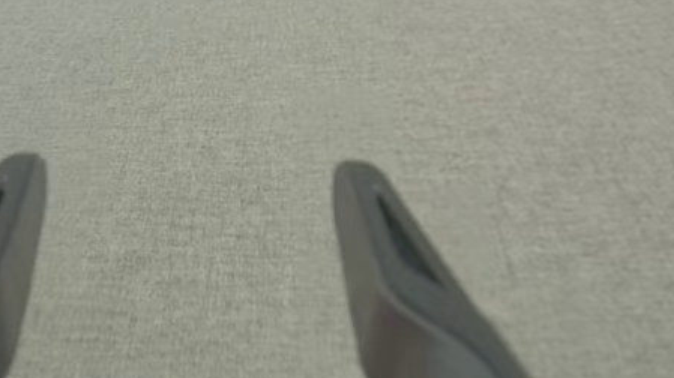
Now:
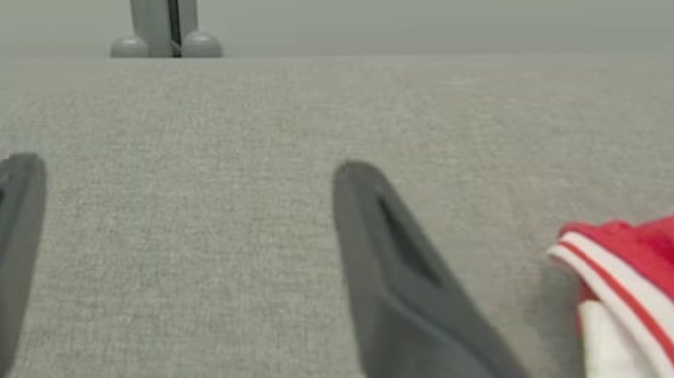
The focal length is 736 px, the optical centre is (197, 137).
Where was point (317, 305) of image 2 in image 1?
[449, 215]
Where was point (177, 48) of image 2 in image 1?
out of view
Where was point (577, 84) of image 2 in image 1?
out of view
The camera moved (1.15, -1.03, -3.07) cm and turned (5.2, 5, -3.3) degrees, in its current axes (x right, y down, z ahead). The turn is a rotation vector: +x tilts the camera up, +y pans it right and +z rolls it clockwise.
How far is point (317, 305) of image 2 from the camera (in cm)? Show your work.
Match in image 1: (449, 215)
Lens distortion: small
Corrected for the turn = (449, 215) rotated by (-5.2, -5, 3.3) degrees = (376, 293)
Disparity in x = 376 - 317 = 59 px
Pixels from centre = 376 - 197 = 179 px
Depth = (focal length * move right - pixels from centre * move ahead) / disparity = (736 * 1.15 - 179 * (-3.07)) / 59 = (846.4 - (-549.53)) / 59 = 1395.93 / 59 = 23.7 cm
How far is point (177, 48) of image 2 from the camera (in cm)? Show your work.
Match in image 1: out of view, so can't triangulate
Estimated depth: about 73.4 cm
